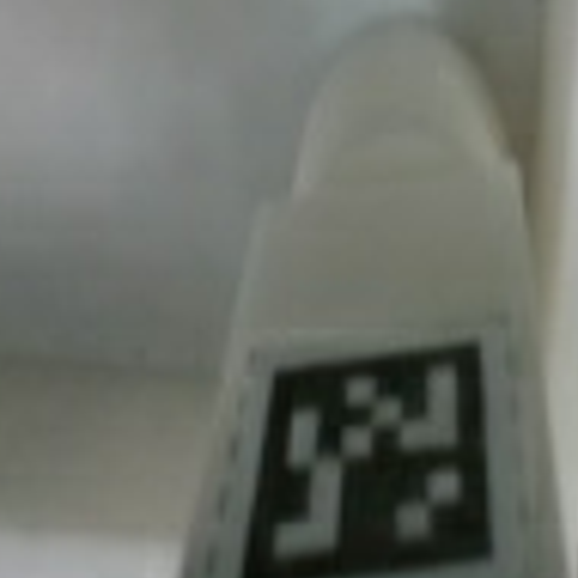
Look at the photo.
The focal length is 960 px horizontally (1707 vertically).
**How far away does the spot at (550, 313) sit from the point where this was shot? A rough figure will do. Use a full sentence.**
The range from the camera to the spot at (550, 313) is 12 cm.

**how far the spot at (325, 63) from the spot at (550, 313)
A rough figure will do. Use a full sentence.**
The real-world distance between the spot at (325, 63) and the spot at (550, 313) is approximately 4 cm.

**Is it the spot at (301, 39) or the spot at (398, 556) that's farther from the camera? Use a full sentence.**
When the spot at (301, 39) and the spot at (398, 556) are compared by camera distance, the farther is the spot at (301, 39).

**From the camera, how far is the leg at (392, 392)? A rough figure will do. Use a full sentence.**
The estimated depth of the leg at (392, 392) from the camera is 9 cm.

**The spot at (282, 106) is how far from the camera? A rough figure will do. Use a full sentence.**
Judging by eye, the spot at (282, 106) is 14 cm from the camera.

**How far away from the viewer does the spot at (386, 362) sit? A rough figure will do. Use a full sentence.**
The distance between the lens and the spot at (386, 362) is 9 cm.

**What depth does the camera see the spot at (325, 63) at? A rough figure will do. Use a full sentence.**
The depth at the spot at (325, 63) is 14 cm.

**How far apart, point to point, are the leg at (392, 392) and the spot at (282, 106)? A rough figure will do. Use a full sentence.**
Between the leg at (392, 392) and the spot at (282, 106), the distance is 6 cm.

